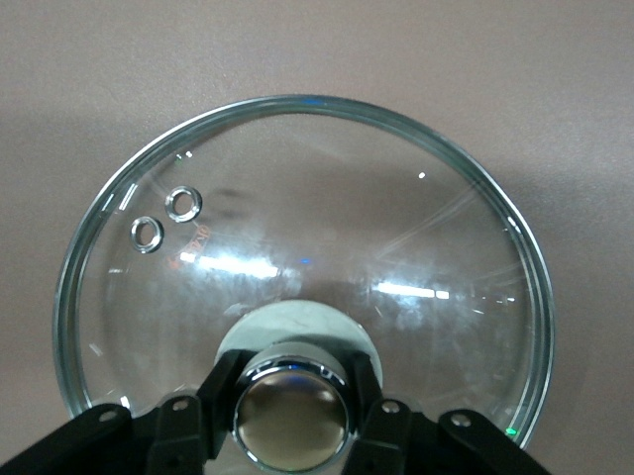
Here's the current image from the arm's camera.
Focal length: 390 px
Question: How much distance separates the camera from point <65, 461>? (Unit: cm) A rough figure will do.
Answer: 9 cm

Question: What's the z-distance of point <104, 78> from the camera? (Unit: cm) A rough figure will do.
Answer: 18 cm

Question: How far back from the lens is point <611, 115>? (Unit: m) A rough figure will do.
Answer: 0.17 m

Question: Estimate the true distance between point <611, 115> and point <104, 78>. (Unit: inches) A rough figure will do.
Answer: 9 in

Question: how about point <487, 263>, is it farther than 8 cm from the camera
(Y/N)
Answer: Y

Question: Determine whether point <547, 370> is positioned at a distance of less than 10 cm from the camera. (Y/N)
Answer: N

